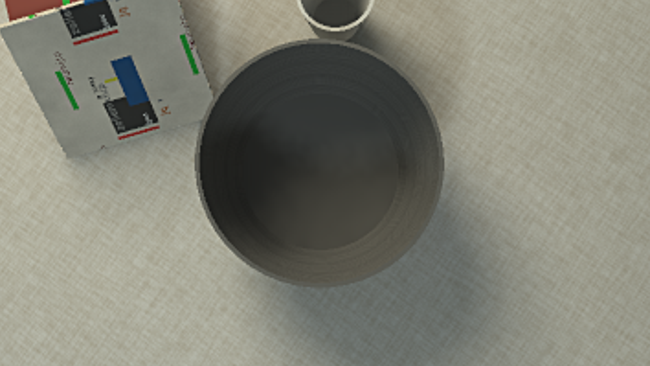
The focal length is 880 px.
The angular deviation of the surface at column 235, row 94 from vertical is 8°.
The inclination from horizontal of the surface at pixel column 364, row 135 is 0°.
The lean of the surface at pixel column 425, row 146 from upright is 9°.
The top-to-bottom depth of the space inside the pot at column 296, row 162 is 107 mm.
